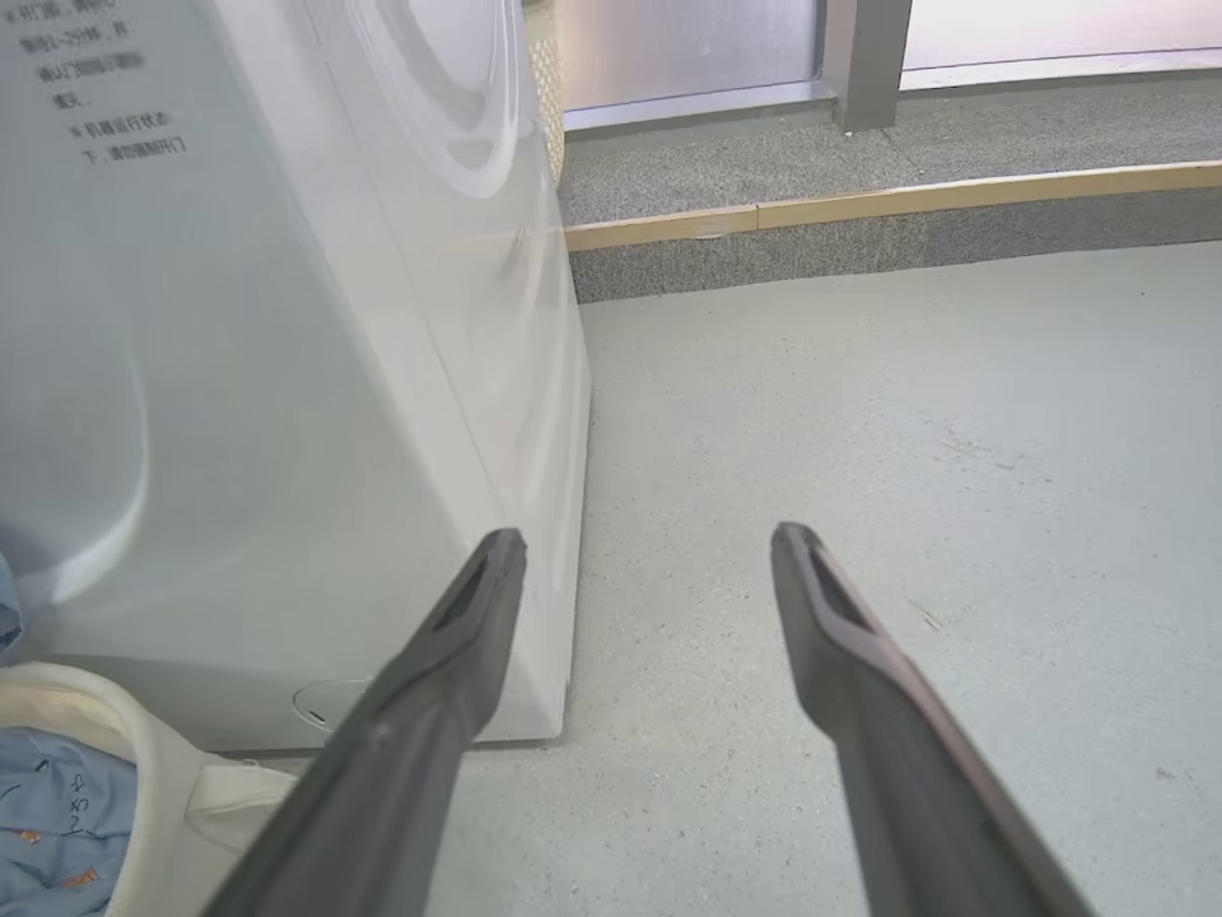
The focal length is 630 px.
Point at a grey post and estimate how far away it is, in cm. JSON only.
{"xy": [862, 59], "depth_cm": 92.9}
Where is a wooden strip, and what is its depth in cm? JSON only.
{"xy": [721, 220], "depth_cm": 86.9}
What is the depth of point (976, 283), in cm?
90.5
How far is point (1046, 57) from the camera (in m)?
1.025
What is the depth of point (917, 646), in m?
0.521
